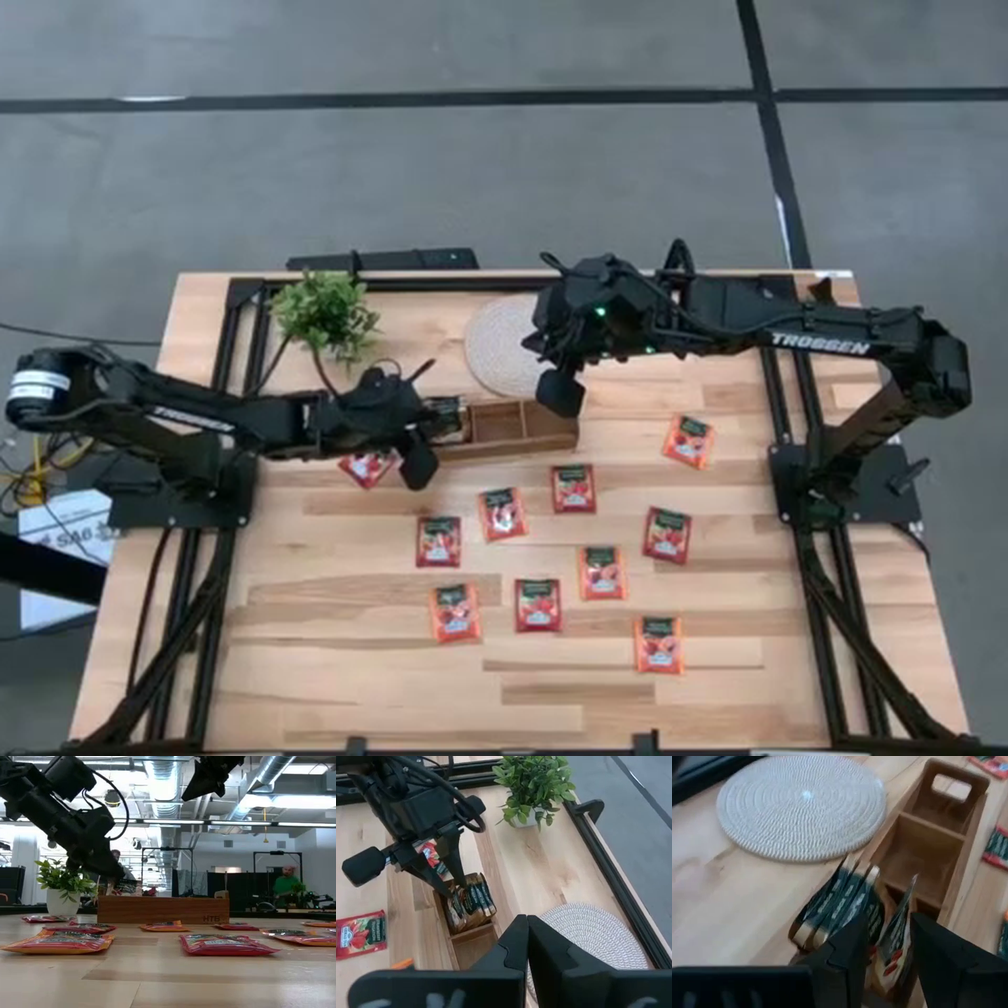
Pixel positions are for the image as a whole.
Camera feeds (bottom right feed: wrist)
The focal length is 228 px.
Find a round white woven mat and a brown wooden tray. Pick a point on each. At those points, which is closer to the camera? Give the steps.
Round white woven mat: pixel (802, 804), depth ≈ 26.3 cm
Brown wooden tray: pixel (952, 847), depth ≈ 20.9 cm
Depths: 20.9 < 26.3
Closer to the camera: brown wooden tray
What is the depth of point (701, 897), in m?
0.197
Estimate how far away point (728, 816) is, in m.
0.241
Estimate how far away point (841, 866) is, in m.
0.146
